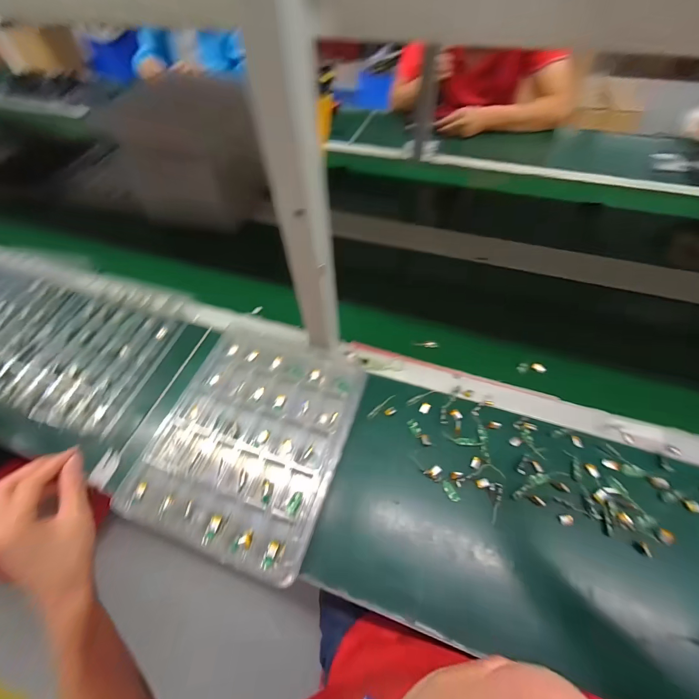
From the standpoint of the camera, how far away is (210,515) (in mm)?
393

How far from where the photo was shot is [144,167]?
0.67m

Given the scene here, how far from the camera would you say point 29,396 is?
0.53m

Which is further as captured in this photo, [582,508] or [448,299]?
[448,299]

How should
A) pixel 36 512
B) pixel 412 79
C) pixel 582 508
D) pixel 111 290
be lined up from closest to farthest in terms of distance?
pixel 36 512 < pixel 582 508 < pixel 111 290 < pixel 412 79

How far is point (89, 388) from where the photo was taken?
0.54 m

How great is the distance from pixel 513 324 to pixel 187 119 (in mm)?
886

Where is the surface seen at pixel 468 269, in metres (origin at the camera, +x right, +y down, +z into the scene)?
(0.337, -0.227, 0.903)

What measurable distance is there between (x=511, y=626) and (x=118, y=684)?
0.44 metres

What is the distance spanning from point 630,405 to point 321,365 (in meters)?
0.57

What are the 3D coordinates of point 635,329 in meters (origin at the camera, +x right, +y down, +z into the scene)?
(0.535, -0.037, 0.597)

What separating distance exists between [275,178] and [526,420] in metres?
0.46

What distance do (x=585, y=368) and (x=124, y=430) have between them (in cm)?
87.8

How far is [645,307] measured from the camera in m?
0.58

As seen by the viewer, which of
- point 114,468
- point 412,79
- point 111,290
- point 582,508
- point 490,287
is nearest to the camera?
point 582,508

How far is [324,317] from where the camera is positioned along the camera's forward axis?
46.2 centimetres

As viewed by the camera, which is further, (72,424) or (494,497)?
(72,424)

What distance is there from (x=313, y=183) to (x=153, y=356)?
1.444ft

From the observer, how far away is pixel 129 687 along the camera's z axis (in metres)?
0.31

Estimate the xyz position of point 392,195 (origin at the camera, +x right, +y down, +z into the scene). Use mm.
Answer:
(127, -451, 936)

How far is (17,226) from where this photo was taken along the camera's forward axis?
28.99 inches

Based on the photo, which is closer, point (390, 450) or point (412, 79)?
point (390, 450)

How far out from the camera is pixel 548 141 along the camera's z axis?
3.176 feet
